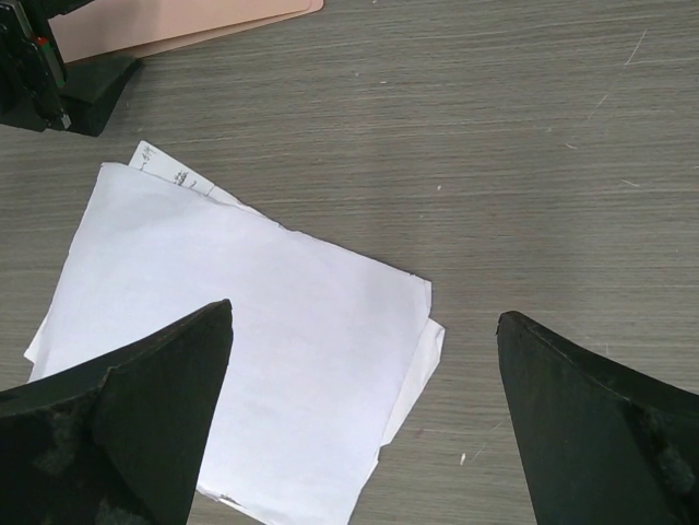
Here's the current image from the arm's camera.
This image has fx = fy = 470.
How far is the surface at (177, 481) located from the surface at (631, 139) in meters?
Answer: 0.343 metres
between the surface at (631, 139) and the surface at (177, 481) which is further from camera
Answer: the surface at (631, 139)
Could you estimate how far the surface at (258, 277) is from the camera in meters?
Answer: 0.369 metres
I want to know how far the surface at (258, 277) is from the surface at (606, 106). In meters, please.
Answer: 0.283 metres
How much further from the camera does the surface at (57, 300) appear to be than the surface at (214, 406) in meters?
Answer: 0.269 metres
depth from camera for the surface at (10, 88)
In meters, please.
Answer: 0.301 metres
what is distance of the surface at (606, 106) to the camera
In meters, please.
Answer: 0.322 metres
